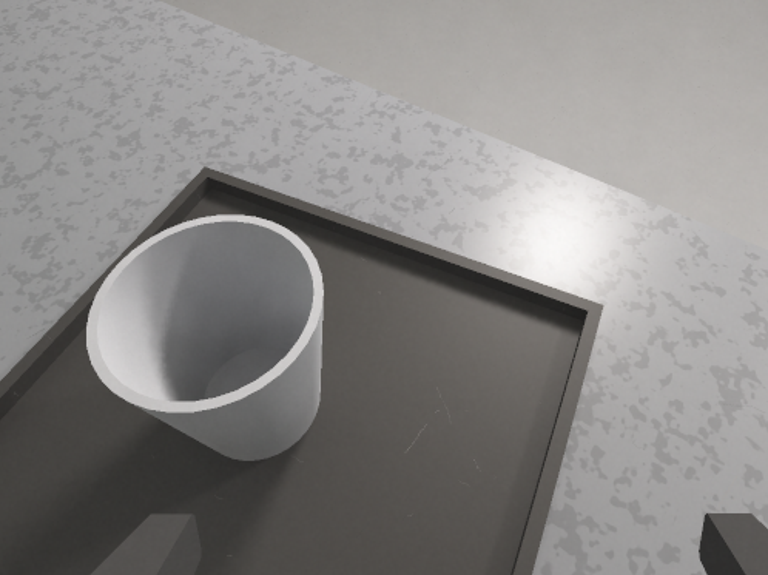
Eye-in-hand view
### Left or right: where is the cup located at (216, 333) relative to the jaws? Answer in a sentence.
Relative to my fingers, the cup located at (216, 333) is on my left.

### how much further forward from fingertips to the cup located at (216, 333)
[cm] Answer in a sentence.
The approach-axis offset between the TCP and the cup located at (216, 333) is 12.9 cm.

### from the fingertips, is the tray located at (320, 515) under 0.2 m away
Yes.

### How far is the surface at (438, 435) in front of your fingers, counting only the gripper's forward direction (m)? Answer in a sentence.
For the fingertips to be even with the surface at (438, 435), the arm must advance 0.117 m.

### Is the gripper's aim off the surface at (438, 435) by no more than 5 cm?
No.

